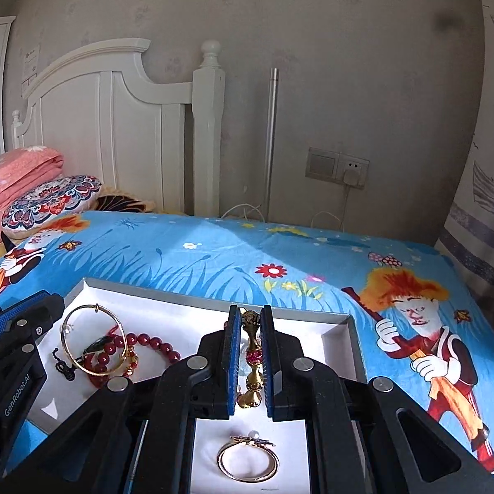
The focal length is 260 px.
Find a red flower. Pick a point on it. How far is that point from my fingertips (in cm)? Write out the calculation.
Where the fingertips would meet: at (252, 322), depth ≈ 12.9 cm
Red flower: at (270, 270), depth ≈ 33.6 cm
Ahead = object depth - fingertip depth = 33.6 - 12.9 = 20.7 cm
Right of the fingertips ≈ 2.5 cm
Down from the fingertips ≈ -1.2 cm
Distance = √(ahead² + right² + down²) = √(20.7² + 2.5² + (-1.2)²) = 20.9 cm
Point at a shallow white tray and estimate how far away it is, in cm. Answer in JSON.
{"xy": [178, 319], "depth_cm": 24.0}
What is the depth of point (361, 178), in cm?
65.4
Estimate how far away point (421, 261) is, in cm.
38.3
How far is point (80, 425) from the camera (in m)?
0.04
